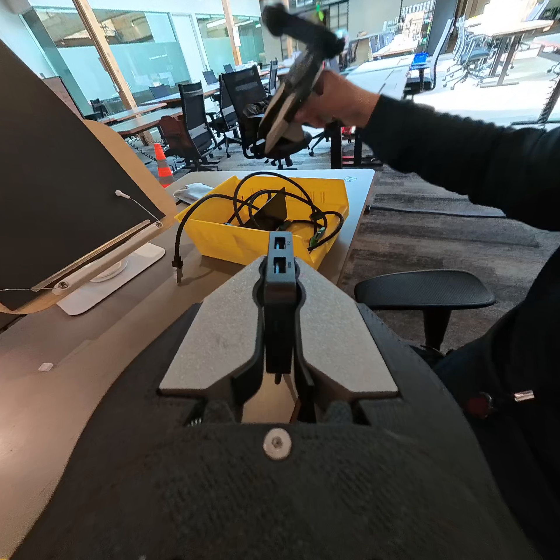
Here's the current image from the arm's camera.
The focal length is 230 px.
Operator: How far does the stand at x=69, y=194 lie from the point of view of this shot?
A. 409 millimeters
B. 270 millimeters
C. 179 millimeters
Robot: A. 409 millimeters
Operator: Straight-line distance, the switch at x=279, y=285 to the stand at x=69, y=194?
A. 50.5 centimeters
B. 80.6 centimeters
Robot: A. 50.5 centimeters
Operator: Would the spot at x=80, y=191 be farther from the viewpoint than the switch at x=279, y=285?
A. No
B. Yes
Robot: B. Yes
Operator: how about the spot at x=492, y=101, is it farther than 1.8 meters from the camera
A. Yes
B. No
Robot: A. Yes
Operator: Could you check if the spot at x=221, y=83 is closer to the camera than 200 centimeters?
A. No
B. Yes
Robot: A. No
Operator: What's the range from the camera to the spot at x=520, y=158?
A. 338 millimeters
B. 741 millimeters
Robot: A. 338 millimeters
